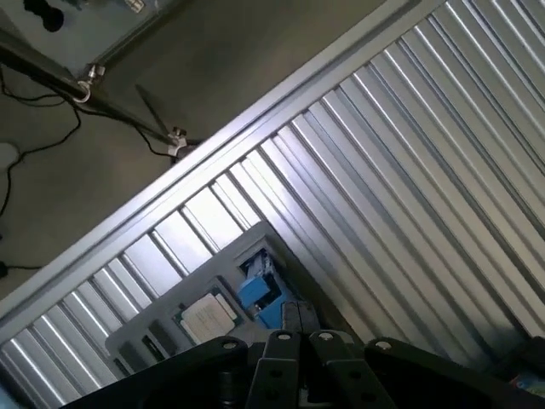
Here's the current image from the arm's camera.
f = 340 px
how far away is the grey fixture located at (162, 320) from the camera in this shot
13.1 in
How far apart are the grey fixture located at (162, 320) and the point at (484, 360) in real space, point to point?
13.1 in
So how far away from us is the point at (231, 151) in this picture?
13.4 in
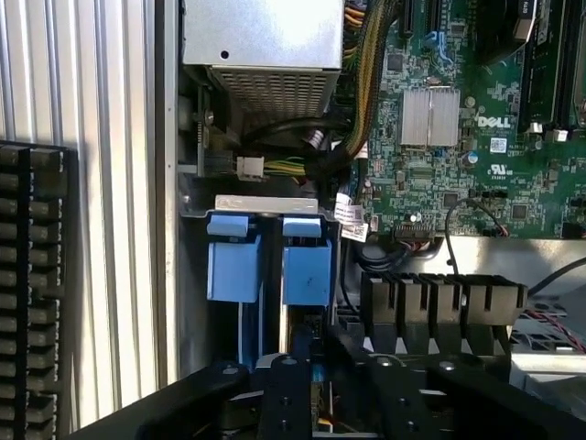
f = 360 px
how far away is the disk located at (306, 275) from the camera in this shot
6.3 in
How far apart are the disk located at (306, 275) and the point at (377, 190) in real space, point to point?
6.1 in
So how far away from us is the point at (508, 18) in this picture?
8.7 in
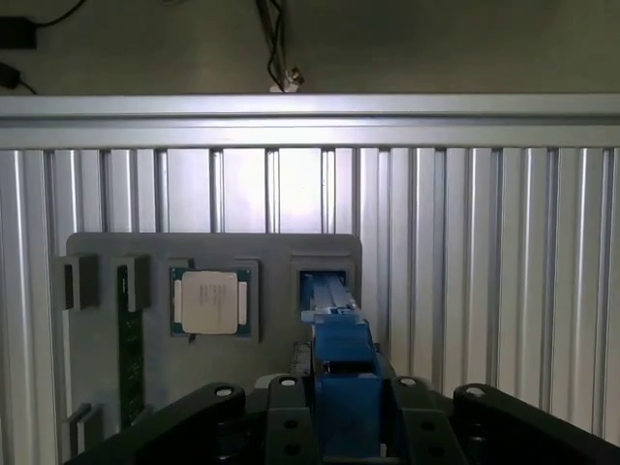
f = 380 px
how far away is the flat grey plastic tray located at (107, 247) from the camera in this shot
10.4 in
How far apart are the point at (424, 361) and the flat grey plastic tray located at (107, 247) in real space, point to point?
9.5 in
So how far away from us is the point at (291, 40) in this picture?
42.1 in
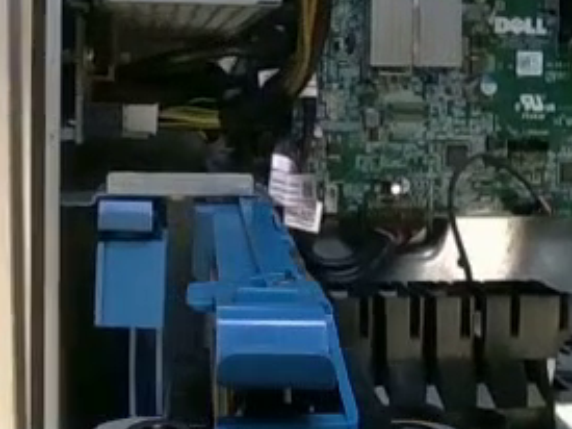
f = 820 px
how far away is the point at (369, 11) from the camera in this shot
15.1 in
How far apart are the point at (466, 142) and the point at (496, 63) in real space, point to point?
1.6 in
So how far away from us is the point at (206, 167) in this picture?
12.5 in
